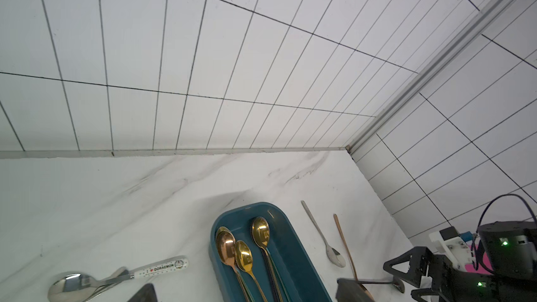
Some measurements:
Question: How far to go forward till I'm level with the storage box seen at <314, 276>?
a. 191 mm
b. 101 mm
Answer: a

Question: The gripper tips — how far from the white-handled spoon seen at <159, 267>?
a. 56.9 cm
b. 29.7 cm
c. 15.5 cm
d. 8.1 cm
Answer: b

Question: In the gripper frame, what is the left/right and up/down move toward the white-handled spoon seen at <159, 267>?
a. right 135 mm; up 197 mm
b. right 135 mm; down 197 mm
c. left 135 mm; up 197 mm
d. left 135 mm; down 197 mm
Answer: d

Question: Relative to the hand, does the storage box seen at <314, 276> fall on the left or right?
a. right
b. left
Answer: a

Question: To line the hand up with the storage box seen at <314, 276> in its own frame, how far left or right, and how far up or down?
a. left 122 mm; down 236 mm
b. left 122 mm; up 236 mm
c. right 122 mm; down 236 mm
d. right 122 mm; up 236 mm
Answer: c

